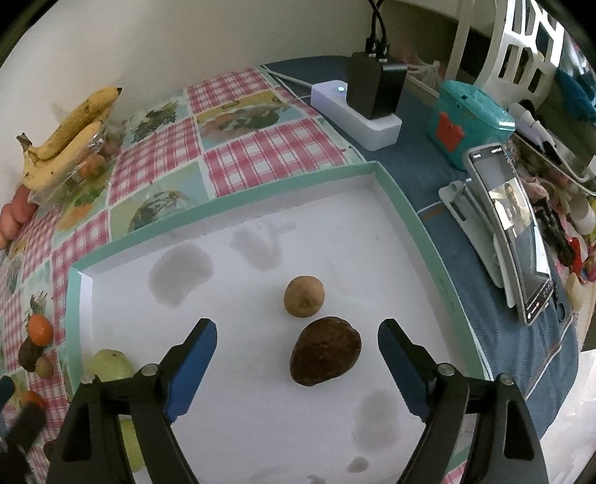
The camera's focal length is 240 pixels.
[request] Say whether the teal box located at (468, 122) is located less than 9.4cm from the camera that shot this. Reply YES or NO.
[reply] NO.
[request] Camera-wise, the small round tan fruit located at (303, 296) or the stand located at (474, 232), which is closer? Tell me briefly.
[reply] It's the small round tan fruit.
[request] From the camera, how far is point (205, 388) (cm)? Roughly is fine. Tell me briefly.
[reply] Depth: 13cm.
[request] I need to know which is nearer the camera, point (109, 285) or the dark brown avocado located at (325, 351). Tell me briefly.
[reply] I'd say the dark brown avocado located at (325, 351).
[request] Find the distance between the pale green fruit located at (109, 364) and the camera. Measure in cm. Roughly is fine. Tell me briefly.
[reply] I'd say 10cm.
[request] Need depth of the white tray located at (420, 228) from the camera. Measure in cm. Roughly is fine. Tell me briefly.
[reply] The camera is 15cm from the white tray located at (420, 228).
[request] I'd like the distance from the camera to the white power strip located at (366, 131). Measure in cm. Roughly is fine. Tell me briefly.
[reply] Maybe 21cm.
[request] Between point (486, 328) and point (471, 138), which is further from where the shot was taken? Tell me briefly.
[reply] I'd go with point (471, 138).
